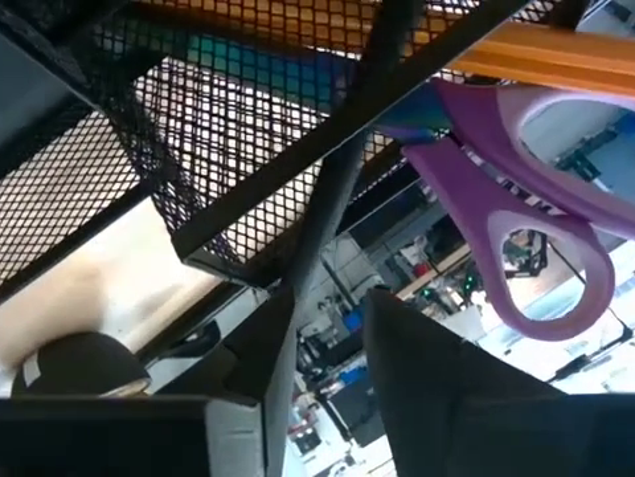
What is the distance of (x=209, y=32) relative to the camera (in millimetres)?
109

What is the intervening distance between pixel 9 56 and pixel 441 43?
129mm

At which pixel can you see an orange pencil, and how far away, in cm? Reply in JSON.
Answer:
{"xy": [564, 60], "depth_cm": 10.6}

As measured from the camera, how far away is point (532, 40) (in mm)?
105

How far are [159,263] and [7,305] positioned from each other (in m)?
0.100

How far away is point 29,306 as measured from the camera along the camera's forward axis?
10.13 inches

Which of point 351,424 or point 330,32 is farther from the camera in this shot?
point 351,424

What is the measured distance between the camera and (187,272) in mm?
362

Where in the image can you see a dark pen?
(331, 199)

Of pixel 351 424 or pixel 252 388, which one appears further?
pixel 351 424

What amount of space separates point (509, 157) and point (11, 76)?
0.505 feet

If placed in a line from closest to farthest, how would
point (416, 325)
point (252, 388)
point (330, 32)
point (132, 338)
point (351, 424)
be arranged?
point (252, 388) → point (416, 325) → point (330, 32) → point (132, 338) → point (351, 424)

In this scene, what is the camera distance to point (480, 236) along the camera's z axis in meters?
0.123

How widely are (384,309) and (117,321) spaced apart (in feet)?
1.070

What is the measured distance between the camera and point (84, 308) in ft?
0.991

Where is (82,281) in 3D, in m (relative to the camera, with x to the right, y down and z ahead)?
(-0.152, 0.028, 0.270)

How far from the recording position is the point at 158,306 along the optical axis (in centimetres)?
38.8

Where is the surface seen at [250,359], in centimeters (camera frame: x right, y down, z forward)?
(-1.1, 1.9, 6.8)

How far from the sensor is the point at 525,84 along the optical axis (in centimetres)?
11.4
